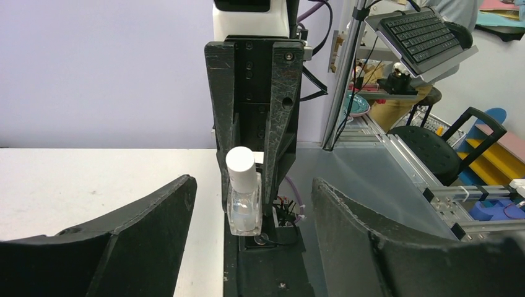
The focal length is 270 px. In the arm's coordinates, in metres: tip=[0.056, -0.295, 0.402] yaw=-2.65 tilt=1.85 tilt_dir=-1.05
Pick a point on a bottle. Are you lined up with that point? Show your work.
Bottle: pixel (243, 202)
Spot straight below the gripper: (251, 182)
Offset right in the picture ≈ -0.004 m
Offset up in the picture ≈ 0.005 m (measured parallel to the ground, though from here the point appears below the landing spot)
Picture right, in the arm's axes = (cos(yaw), sin(yaw)) = (cos(-2.65), sin(-2.65)) = (-0.882, -0.472)
Picture up, in the arm's axes = (-sin(yaw), cos(yaw)) = (0.472, -0.882)
Move = offset right * picture right + offset up * picture up = -0.004 * (-0.882, -0.472) + 0.005 * (0.472, -0.882) = (0.006, -0.003) m
Target = tip + move = (0.056, -0.295) + (0.006, -0.003) = (0.062, -0.298) m
Distance to move = sqrt(0.006^2 + (-0.003)^2) = 0.007 m
Lined up (within 0.02 m)? 0.007 < 0.02, so yes
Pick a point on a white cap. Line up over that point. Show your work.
White cap: pixel (239, 157)
Spot straight below the gripper: (251, 182)
Offset right in the picture ≈ -0.008 m
Offset up in the picture ≈ 0.006 m
Picture right, in the arm's axes = (cos(yaw), sin(yaw)) = (cos(-2.65), sin(-2.65)) = (-0.882, -0.472)
Picture up, in the arm's axes = (-sin(yaw), cos(yaw)) = (0.472, -0.882)
Move = offset right * picture right + offset up * picture up = -0.008 * (-0.882, -0.472) + 0.006 * (0.472, -0.882) = (0.010, -0.002) m
Target = tip + move = (0.056, -0.295) + (0.010, -0.002) = (0.066, -0.297) m
Distance to move = sqrt(0.010^2 + (-0.002)^2) = 0.010 m
Lined up already (within 0.02 m)? 0.010 < 0.02, so yes
